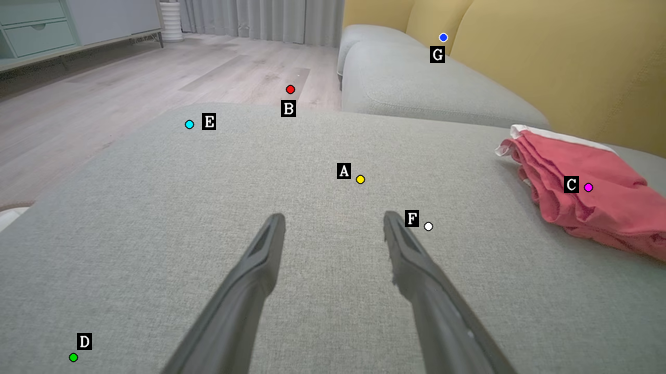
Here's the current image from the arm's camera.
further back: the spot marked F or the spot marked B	the spot marked B
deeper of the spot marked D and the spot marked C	the spot marked C
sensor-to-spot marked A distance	0.279 m
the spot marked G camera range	1.570 m
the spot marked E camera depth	0.376 m
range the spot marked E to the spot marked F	0.362 m
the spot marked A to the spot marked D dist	0.261 m
